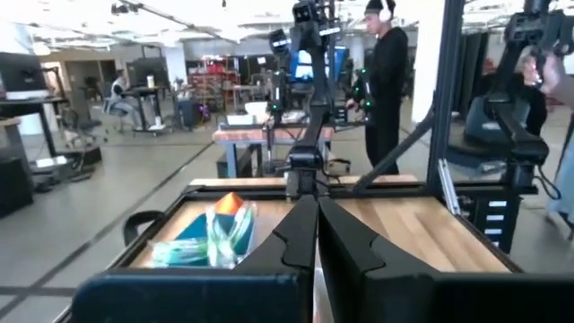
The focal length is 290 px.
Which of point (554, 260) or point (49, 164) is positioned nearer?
point (554, 260)

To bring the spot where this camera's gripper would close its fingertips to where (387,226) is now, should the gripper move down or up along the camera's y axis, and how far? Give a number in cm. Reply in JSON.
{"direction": "down", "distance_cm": 12.8}

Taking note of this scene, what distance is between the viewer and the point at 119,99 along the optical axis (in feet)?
15.48

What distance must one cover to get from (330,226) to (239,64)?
4989 mm

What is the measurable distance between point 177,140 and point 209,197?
423.7 cm

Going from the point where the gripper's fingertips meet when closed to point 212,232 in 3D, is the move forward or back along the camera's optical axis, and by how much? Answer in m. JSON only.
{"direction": "forward", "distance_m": 0.459}

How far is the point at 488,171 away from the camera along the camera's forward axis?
2113mm

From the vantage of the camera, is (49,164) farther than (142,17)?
No

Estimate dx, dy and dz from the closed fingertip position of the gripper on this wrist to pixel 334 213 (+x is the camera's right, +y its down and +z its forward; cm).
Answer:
(0.4, -0.4, -2.1)

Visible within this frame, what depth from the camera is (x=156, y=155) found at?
424.6cm

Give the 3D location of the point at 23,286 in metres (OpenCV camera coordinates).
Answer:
(-1.601, 0.743, 1.739)

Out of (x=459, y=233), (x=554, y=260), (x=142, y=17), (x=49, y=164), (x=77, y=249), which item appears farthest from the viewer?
(x=142, y=17)

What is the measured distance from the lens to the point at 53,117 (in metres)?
4.19

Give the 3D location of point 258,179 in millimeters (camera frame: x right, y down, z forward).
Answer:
(-102, 54, 983)

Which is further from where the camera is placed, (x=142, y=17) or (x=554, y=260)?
(x=142, y=17)

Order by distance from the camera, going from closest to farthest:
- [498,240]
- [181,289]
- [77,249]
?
[181,289], [498,240], [77,249]

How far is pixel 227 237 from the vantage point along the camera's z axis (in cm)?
56.1

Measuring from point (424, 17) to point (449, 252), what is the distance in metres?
4.03

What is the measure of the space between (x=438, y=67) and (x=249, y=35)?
4.45 m

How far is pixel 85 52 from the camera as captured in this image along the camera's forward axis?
15.216 ft

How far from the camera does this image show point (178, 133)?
5.03 meters

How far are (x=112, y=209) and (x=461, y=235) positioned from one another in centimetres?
291.5

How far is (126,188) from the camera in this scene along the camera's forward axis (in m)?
3.16

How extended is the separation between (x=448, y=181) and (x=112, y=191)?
332.1 centimetres

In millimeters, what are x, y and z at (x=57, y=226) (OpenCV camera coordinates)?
(-1964, 534, 2440)

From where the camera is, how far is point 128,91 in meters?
4.69

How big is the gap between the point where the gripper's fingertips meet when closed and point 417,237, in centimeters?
60.7
